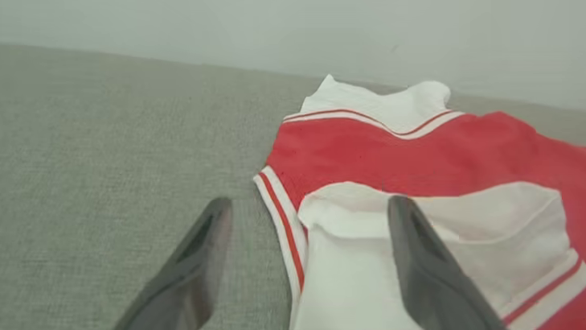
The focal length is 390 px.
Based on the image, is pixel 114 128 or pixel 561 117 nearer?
pixel 114 128

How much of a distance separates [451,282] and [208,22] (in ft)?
1.726

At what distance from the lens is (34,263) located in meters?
0.177

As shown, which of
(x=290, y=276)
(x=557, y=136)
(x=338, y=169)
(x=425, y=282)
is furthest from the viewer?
(x=557, y=136)

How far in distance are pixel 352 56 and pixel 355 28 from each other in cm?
4.0

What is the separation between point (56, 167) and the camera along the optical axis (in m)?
0.228

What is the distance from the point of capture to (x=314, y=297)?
0.171 metres

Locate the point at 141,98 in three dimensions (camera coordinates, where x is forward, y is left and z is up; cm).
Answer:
(30.9, 11.8, 5.1)

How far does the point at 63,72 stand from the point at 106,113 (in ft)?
0.272

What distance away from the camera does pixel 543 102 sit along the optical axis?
65.2 centimetres

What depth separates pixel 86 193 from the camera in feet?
0.705

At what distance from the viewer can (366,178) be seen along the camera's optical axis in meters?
0.249

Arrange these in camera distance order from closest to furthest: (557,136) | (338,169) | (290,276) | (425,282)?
(425,282) < (290,276) < (338,169) < (557,136)

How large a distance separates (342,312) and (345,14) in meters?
0.470

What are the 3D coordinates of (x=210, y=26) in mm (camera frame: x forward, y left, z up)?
(538, 110, 185)

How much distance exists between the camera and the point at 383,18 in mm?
553

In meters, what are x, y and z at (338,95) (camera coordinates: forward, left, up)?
(0.355, -0.041, 0.062)

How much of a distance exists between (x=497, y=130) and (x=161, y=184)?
0.247m

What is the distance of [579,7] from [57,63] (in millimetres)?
678

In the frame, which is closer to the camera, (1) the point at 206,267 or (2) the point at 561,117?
(1) the point at 206,267

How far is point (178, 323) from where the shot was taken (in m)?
0.071

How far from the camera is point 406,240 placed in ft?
0.297

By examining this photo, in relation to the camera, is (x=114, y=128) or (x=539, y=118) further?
(x=539, y=118)
